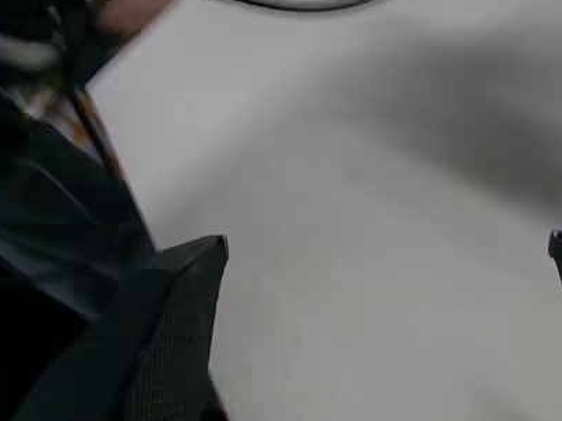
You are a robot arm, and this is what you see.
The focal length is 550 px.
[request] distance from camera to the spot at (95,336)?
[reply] 6.9 cm.
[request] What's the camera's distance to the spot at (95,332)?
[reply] 7.0 cm.
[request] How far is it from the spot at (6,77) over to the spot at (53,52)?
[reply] 2.6 cm.
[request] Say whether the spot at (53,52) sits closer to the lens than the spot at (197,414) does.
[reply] No.
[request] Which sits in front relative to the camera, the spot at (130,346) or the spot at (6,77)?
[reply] The spot at (130,346).
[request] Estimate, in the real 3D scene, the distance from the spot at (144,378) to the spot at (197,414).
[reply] 2.2 cm.
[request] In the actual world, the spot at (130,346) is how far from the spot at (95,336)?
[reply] 0.5 cm.
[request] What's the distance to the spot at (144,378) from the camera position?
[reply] 6.6 cm.
